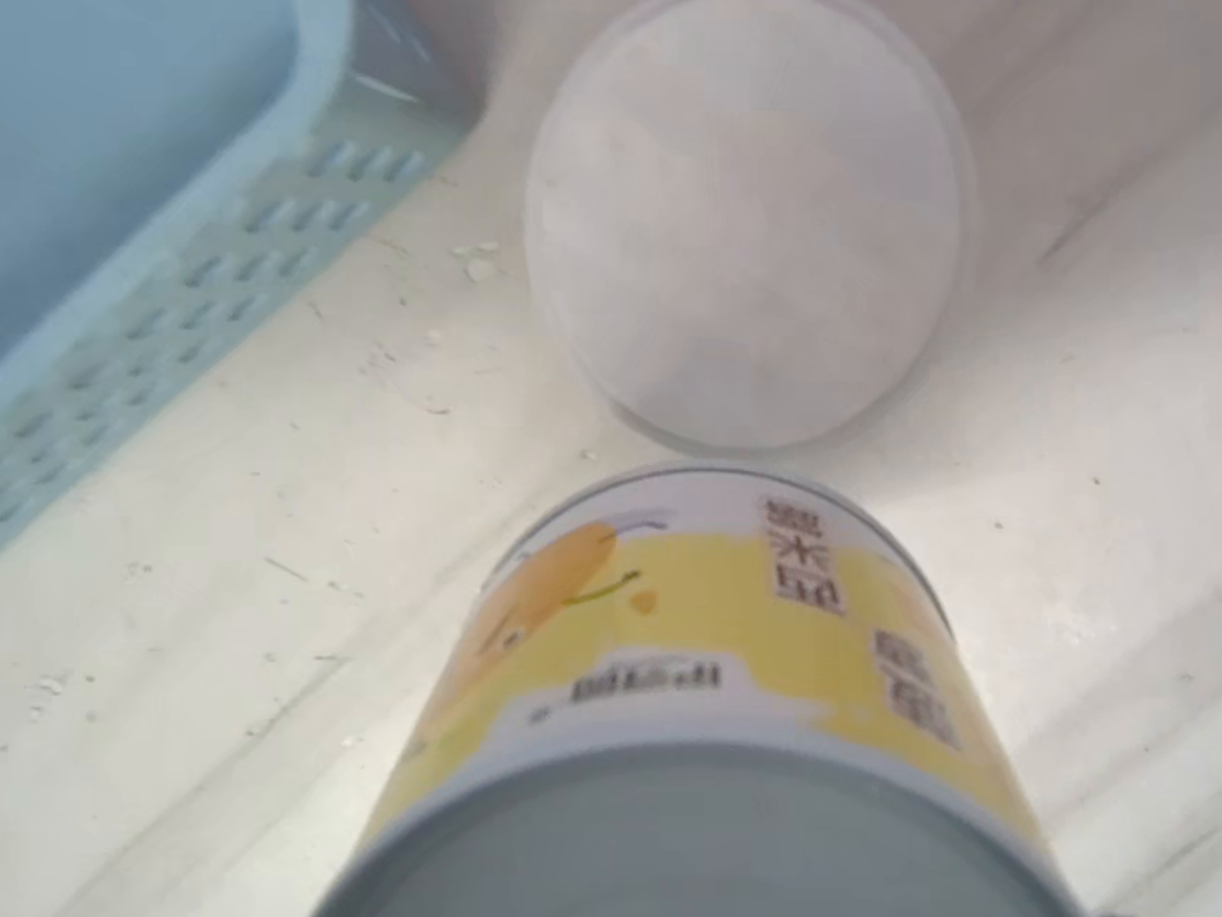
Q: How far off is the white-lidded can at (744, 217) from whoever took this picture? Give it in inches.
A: ~5.4 inches
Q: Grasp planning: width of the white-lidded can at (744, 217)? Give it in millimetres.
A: ~64 millimetres
